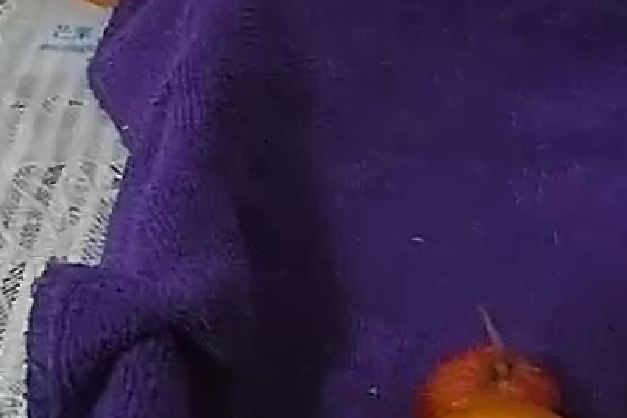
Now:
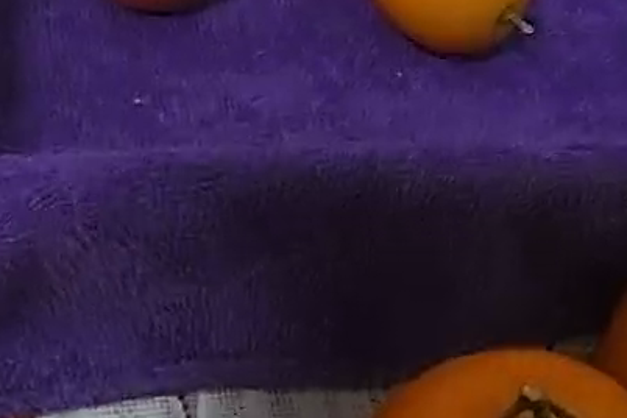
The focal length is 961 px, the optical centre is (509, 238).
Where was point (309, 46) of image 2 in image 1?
out of view
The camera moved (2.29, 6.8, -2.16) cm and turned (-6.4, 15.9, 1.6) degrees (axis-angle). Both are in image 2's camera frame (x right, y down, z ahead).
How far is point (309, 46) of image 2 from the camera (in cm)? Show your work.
Match in image 1: out of view, so can't triangulate
Depth ≈ 18.2 cm
